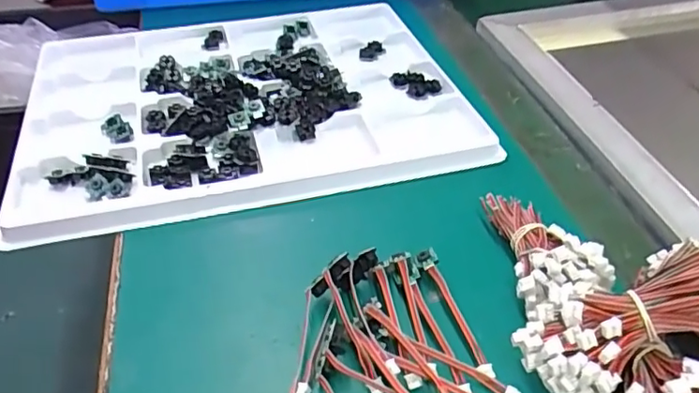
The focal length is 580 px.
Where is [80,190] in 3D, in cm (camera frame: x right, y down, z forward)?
(-19.7, -0.4, 41.8)

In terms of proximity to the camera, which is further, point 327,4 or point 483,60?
point 327,4

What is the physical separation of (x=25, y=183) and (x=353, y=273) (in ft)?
0.835

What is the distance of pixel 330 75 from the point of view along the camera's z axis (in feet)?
1.674

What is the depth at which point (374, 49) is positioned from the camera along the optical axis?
582mm

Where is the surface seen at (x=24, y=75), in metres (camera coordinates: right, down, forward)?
(-0.571, -0.212, 1.012)

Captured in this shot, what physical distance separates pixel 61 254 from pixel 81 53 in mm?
234

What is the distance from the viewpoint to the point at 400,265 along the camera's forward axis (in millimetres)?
348

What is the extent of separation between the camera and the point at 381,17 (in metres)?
0.647

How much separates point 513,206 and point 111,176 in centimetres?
28.0

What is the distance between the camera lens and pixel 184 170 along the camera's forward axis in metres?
0.428

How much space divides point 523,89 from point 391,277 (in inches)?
10.26

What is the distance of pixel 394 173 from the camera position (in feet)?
1.412

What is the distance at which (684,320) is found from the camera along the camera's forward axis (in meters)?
0.269

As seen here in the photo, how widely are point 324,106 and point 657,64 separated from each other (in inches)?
13.50

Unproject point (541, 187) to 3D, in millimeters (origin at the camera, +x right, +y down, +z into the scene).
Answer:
(140, -7, 425)

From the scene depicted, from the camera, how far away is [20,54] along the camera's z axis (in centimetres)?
101.9

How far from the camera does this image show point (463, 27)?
2.104 ft

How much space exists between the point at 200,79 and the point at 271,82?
6.6 cm

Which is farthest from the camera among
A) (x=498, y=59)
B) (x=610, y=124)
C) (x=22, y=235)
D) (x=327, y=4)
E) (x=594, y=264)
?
(x=327, y=4)

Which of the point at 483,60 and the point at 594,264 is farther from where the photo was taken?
the point at 483,60

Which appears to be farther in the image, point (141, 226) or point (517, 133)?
point (517, 133)

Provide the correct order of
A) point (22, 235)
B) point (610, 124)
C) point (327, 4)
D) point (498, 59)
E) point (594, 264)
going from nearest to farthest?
point (594, 264) → point (22, 235) → point (610, 124) → point (498, 59) → point (327, 4)
